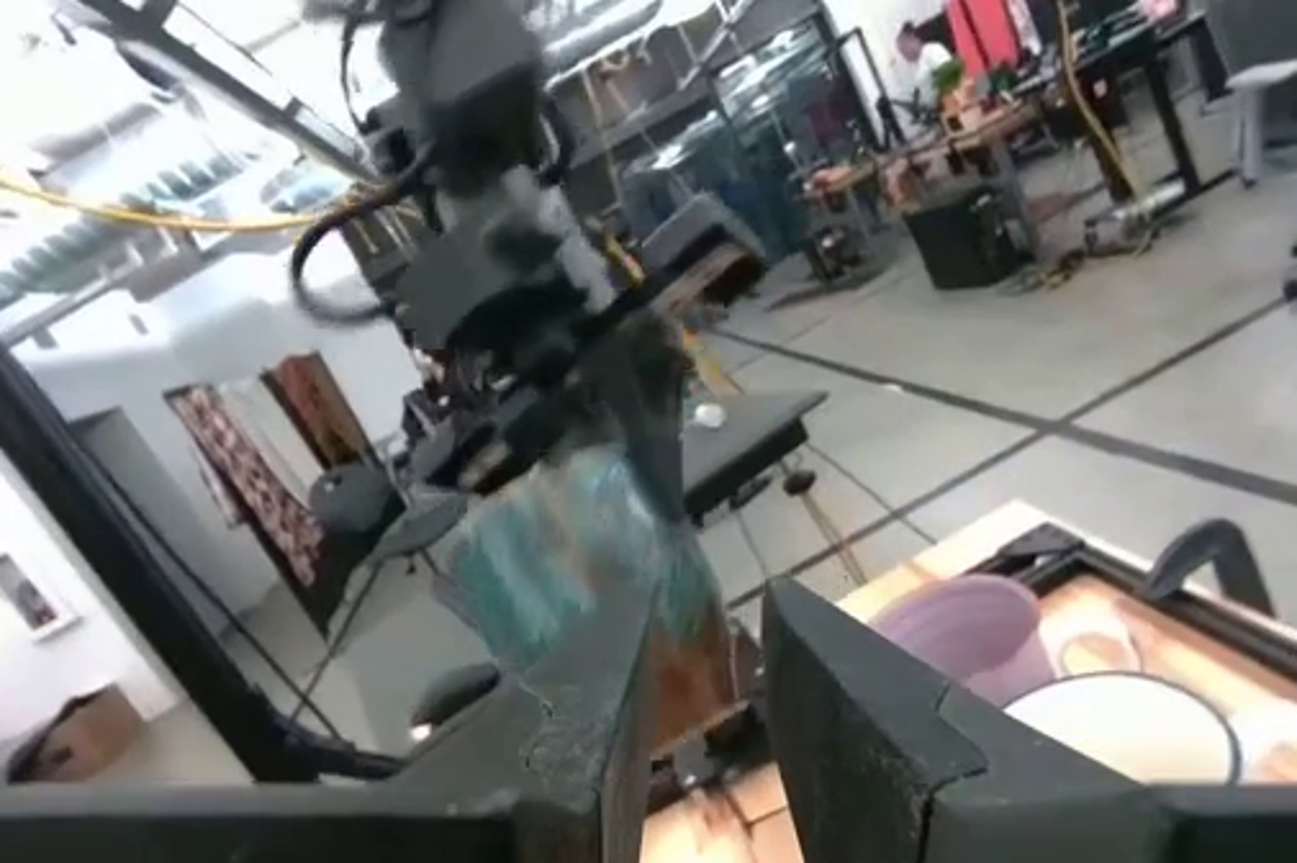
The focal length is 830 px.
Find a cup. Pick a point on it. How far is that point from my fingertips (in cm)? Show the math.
Where the fingertips would meet: at (715, 609), depth: about 10.9 cm
Cup: at (1123, 717), depth: about 28.5 cm
Forward = object depth - fingertip depth = 28.5 - 10.9 = 17.6 cm
Right of the fingertips: about 15.9 cm
Down from the fingertips: about 6.8 cm
Total distance = sqrt(forward^2 + right^2 + down^2) = sqrt(17.6^2 + 15.9^2 + 6.8^2) = 24.7 cm
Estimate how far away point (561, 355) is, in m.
0.352
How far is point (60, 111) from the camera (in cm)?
376.8
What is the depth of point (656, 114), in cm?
534.7
